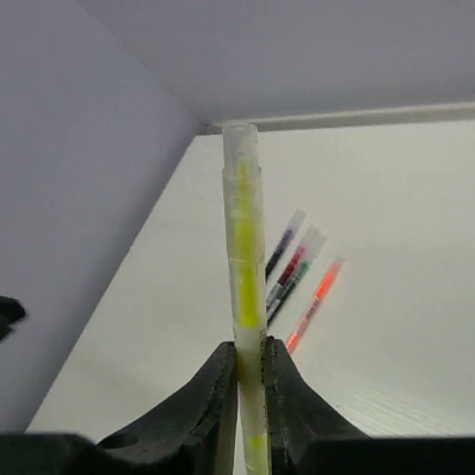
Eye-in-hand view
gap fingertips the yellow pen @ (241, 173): 60 mm
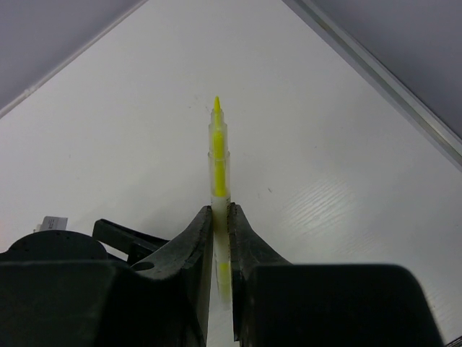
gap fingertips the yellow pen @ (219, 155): 35 mm
